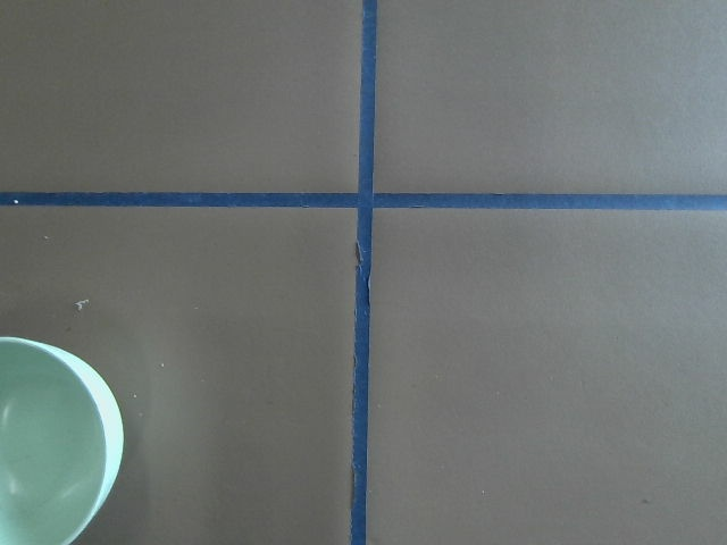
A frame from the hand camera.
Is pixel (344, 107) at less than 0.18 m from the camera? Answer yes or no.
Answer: No.
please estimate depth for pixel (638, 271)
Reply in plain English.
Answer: Pixel (638, 271) sits about 0.344 m away.
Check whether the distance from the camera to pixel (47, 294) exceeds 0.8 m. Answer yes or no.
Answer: No.
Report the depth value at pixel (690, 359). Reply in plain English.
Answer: 0.339 m or so.
